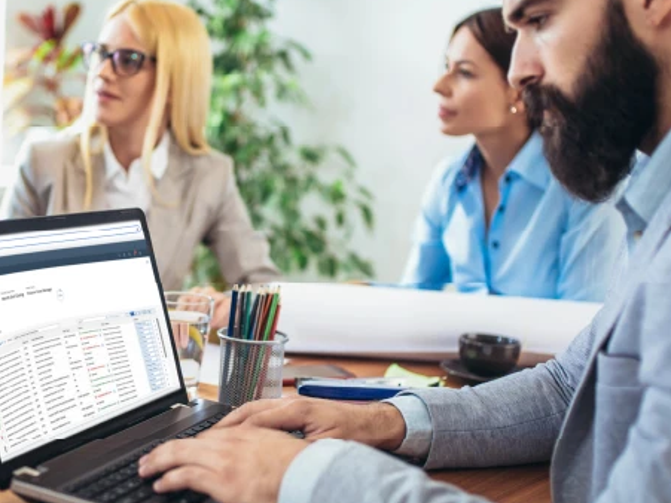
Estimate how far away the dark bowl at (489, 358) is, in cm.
144.6
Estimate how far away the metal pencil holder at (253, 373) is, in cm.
121.1
